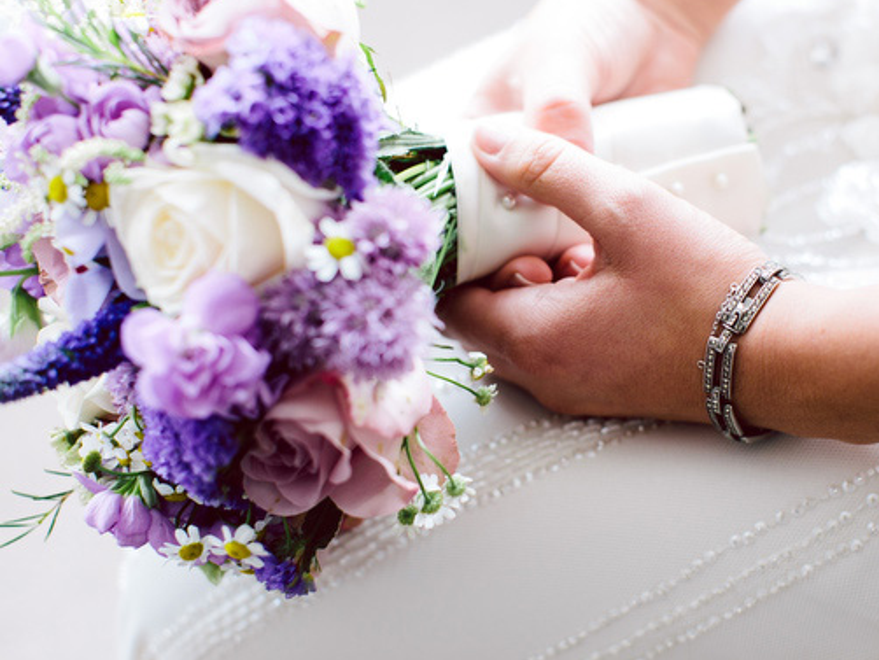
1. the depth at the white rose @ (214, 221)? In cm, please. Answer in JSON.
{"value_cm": 34.4}
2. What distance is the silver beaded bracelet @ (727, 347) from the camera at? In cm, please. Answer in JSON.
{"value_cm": 43.5}
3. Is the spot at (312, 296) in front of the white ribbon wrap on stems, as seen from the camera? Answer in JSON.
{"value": true}
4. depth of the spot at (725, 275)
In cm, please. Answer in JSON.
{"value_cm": 44.2}
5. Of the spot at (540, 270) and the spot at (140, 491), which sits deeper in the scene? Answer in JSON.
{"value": "spot at (540, 270)"}
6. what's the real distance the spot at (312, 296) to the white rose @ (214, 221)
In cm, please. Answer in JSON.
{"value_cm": 3.5}
